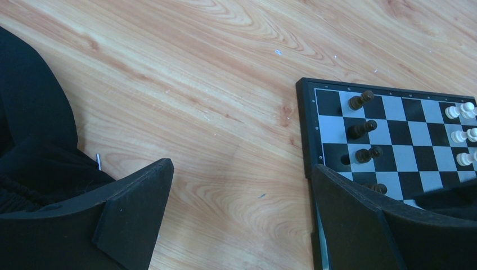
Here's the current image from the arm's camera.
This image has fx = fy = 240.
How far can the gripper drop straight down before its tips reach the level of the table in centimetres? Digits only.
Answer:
9.3
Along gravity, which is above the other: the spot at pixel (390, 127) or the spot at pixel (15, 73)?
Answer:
spot at pixel (15, 73)
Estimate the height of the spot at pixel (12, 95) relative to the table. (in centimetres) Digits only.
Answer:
4.6
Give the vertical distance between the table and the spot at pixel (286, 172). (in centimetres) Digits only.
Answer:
0.0
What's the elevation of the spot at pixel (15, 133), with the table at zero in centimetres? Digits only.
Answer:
4.3
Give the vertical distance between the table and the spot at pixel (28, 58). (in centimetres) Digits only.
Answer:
3.6
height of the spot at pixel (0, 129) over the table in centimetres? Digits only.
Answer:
3.8
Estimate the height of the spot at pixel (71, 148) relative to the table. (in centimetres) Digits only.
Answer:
1.9
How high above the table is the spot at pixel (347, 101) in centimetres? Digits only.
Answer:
1.7
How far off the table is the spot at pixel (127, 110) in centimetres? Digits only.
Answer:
0.0
